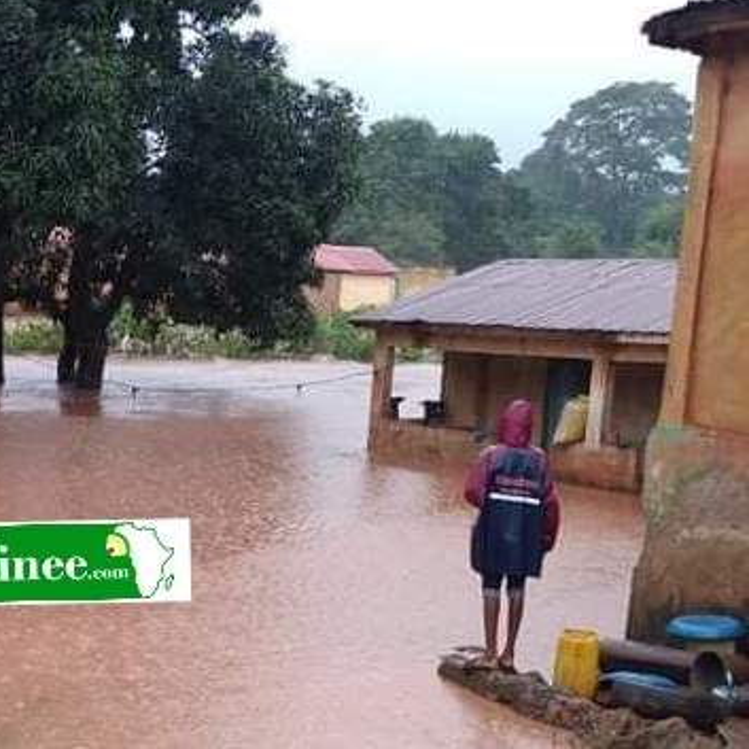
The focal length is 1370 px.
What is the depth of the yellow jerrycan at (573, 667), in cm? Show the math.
Endpoints: (582, 628), (573, 695)
Real span ≈ 36.1 cm
Span in pixels = √((582 - 573)² + (695 - 628)²) = 68 px
Depth = focal length · real span / span in pixels = 1370 · 36.1 / 68 = 727.3 cm
